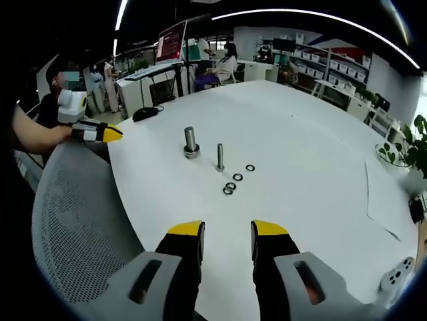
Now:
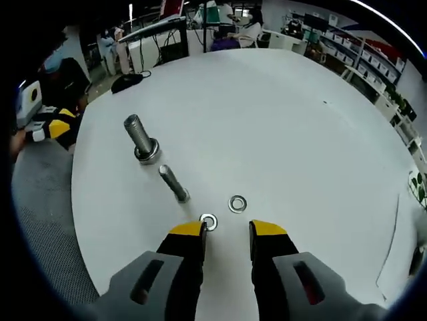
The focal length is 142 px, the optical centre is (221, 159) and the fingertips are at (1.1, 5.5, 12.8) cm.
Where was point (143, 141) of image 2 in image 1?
[192, 142]
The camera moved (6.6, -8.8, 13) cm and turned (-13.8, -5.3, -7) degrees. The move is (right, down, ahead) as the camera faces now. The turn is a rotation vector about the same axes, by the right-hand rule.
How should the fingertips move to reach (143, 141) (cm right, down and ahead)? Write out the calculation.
Match in image 1: (192, 142)
Lens distortion: too large to triangulate
Depth ≈ 14.6 cm
Right of the camera ≈ -9.1 cm
Down from the camera ≈ -2.2 cm
Offset = (right, down, depth) − fingertips = (-9.1, -2.2, 14.6) − (1.1, 5.5, 12.8) = (-10.2, -7.7, 1.8) cm
Between the fingers? no
